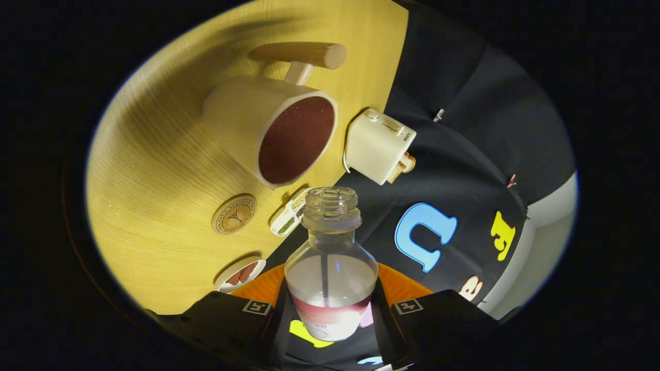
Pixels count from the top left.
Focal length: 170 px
Out of the toaster near (x=379, y=147) and pixel (x=355, y=260), the one further from the camera is the toaster near (x=379, y=147).
Of the two, the round coaster near (x=233, y=214) and pixel (x=366, y=164), the farther is pixel (x=366, y=164).
From the look of it, pixel (x=313, y=272) is 8.9cm from the camera.
